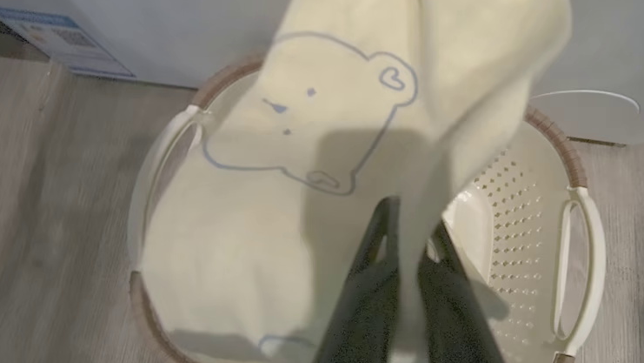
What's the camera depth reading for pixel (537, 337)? about 0.290 m
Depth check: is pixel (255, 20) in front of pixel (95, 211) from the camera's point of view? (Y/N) Y
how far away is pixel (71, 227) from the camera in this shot about 0.507 m
